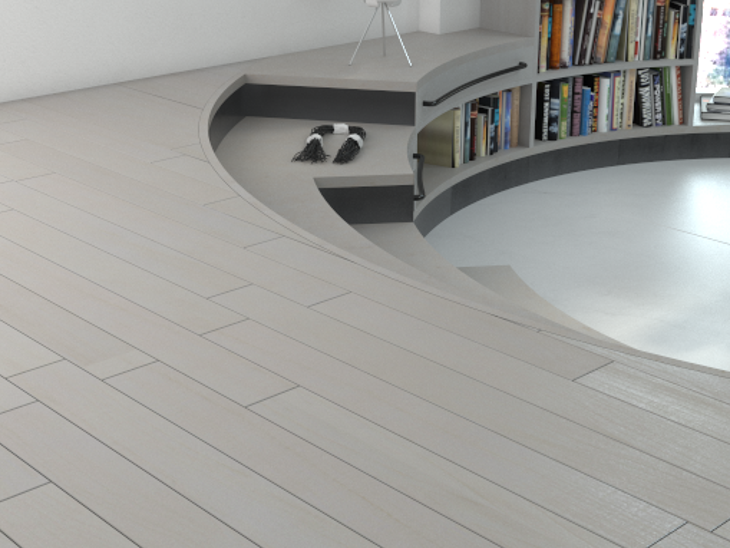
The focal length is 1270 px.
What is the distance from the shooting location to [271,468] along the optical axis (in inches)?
82.8

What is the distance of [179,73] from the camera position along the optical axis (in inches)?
197

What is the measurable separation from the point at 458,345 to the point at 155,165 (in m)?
1.53

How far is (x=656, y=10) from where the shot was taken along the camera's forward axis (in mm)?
6123

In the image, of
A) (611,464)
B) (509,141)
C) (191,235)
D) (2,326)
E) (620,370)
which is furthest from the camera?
(509,141)

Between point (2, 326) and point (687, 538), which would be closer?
point (687, 538)

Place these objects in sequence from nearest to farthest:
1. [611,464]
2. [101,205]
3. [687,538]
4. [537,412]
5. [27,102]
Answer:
[687,538] < [611,464] < [537,412] < [101,205] < [27,102]

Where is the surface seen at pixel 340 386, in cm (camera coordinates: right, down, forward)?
(-5, 21, 239)

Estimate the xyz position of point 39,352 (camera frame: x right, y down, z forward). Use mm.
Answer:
(-648, 155, 2527)

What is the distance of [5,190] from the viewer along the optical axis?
3546 millimetres

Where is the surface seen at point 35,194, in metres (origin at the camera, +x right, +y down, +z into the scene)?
(-0.92, -0.22, 3.51)

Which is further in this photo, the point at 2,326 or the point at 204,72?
the point at 204,72

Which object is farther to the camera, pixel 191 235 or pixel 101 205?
pixel 101 205

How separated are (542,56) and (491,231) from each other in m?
1.05

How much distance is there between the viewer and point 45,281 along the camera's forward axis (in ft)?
9.48

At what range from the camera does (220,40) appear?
16.9 ft

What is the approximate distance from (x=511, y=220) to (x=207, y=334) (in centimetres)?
306

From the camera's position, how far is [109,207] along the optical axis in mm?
3404

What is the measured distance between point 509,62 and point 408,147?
1.18 metres

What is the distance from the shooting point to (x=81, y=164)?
3793 mm

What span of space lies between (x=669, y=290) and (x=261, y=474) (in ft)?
9.71

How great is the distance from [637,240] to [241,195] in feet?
7.50

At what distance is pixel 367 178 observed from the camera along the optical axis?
4.30 meters
